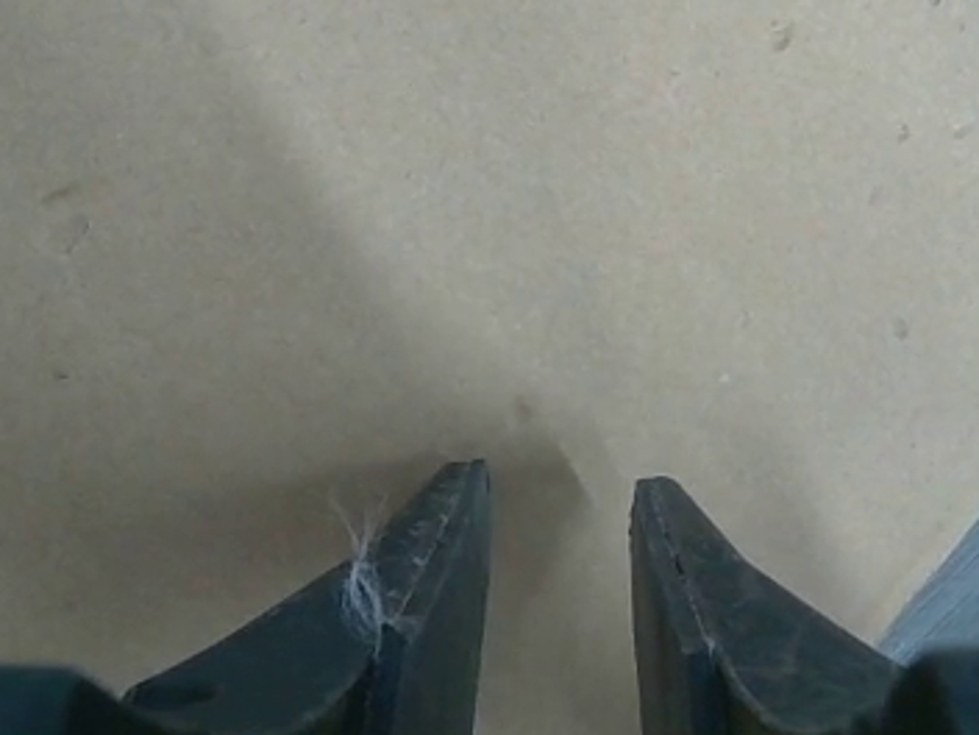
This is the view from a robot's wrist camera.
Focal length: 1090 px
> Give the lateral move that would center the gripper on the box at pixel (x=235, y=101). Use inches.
1.6 inches to the left
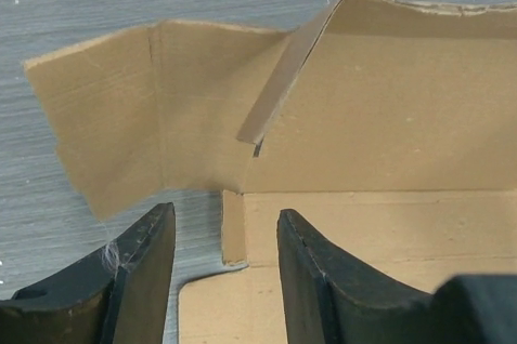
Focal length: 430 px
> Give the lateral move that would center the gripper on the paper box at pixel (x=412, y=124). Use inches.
4.6 inches to the right
